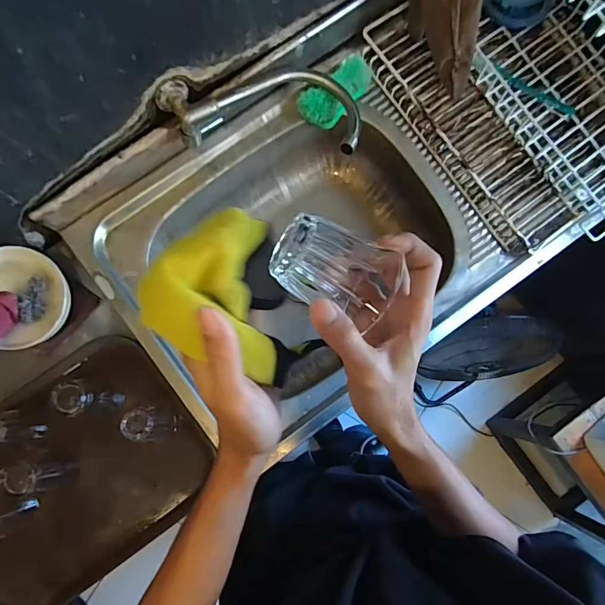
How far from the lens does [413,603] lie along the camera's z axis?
24.8 centimetres

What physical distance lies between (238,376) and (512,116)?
27.08 inches

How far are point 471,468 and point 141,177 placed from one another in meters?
1.340

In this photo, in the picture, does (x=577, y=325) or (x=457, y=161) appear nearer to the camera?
(x=457, y=161)

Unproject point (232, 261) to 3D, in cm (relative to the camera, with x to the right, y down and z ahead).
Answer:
(-3.7, -2.0, 25.2)

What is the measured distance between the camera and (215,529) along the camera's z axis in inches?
11.44

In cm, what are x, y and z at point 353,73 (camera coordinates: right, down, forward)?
(8.9, -35.2, 72.4)

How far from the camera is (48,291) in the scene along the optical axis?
679mm

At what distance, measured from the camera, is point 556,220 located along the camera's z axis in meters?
0.688

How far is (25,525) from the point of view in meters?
0.654

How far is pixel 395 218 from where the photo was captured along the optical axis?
835 millimetres

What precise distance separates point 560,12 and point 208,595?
969 mm

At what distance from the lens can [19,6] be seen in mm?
459

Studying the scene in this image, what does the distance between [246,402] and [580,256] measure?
1385 millimetres

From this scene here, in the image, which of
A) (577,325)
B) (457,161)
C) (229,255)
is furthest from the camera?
(577,325)

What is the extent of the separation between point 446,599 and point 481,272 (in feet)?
1.760

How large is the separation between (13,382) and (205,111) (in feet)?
1.672

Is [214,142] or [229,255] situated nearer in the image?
[229,255]

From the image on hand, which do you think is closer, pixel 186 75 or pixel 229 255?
pixel 229 255

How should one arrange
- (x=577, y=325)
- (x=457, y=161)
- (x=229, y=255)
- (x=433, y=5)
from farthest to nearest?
1. (x=577, y=325)
2. (x=457, y=161)
3. (x=433, y=5)
4. (x=229, y=255)

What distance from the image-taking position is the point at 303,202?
0.884 metres

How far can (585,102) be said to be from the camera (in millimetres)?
714

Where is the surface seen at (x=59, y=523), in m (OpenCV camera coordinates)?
(-0.376, 0.353, 0.662)
